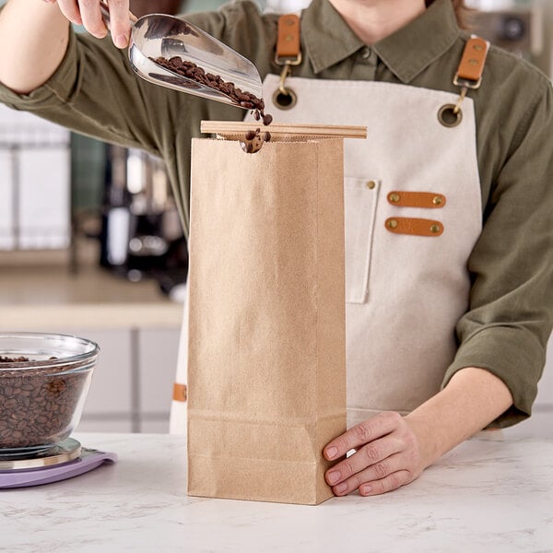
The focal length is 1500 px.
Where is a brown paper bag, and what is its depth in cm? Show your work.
Position in the image: (265, 315)
Opposite edges: (260, 498), (271, 127)
Size in the image = √((271 - 260)² + (498 - 127)²) = 371 px
Physical size ≈ 30.3 cm
Distance from the camera = focal length × physical size / size in the image = 1500 × 30.3 / 371 = 122.5 cm
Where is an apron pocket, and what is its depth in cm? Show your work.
Position in the image: (358, 235)
Opposite edges: (356, 302), (361, 179)
Size in the image = √((361 - 356)² + (302 - 179)²) = 123 px
Physical size ≈ 13.3 cm
Distance from the camera = focal length × physical size / size in the image = 1500 × 13.3 / 123 = 162.2 cm
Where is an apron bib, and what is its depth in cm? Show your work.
Position in the image: (394, 235)
Opposite edges: (394, 86), (394, 409)
Size in the image = 409 - 86 = 323 px
Physical size ≈ 34.8 cm
Distance from the camera = focal length × physical size / size in the image = 1500 × 34.8 / 323 = 161.6 cm
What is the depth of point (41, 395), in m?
1.262
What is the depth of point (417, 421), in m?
1.342
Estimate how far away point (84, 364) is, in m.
1.286
